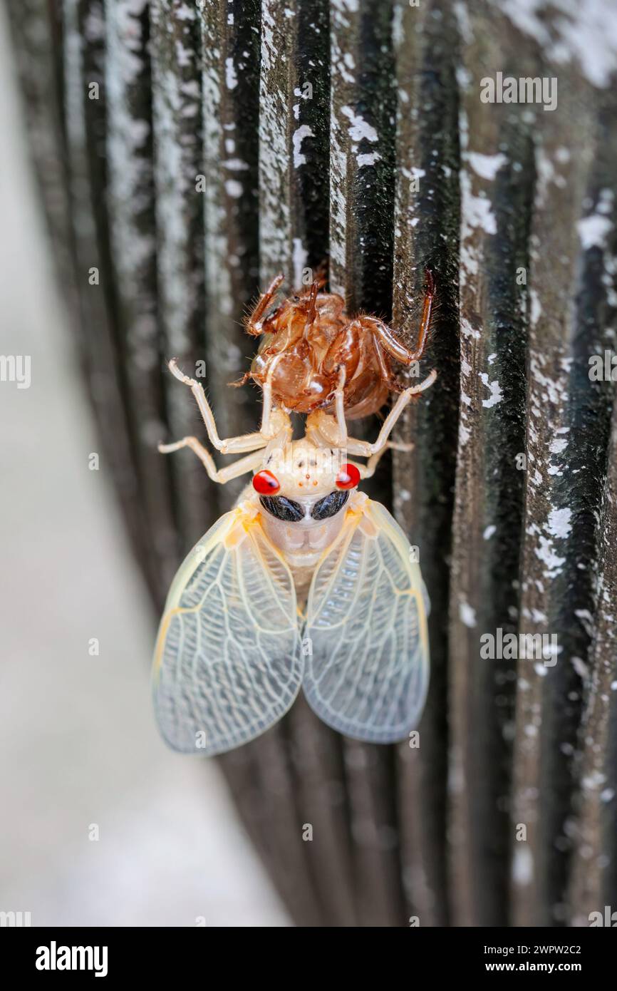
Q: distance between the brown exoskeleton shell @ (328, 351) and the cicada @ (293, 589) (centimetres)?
2.5 cm
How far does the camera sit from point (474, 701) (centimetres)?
14.2 cm
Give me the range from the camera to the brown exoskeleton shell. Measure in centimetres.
13.1 cm
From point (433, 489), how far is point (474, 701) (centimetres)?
2.2 cm
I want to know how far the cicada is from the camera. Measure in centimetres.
14.4 cm
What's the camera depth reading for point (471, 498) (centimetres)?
12.8 cm
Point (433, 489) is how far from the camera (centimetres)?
13.4 cm
